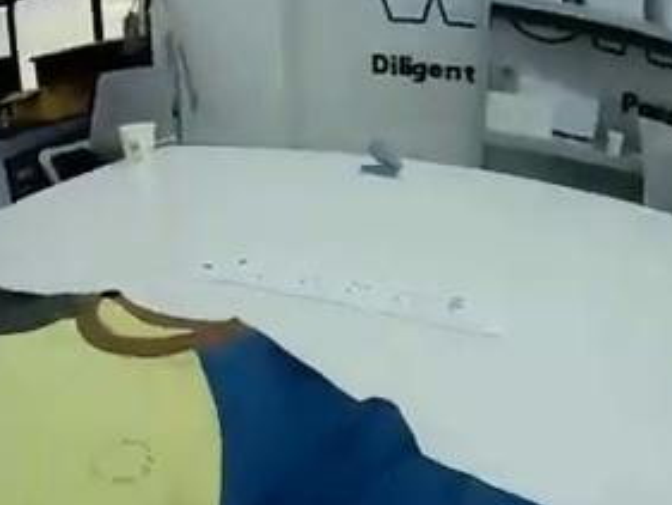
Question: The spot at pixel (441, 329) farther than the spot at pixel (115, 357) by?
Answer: 0.07 m

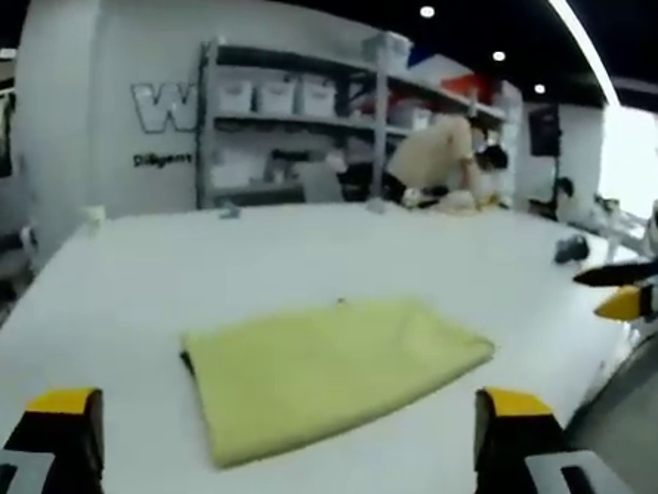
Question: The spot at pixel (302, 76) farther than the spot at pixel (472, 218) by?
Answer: 1.51 m

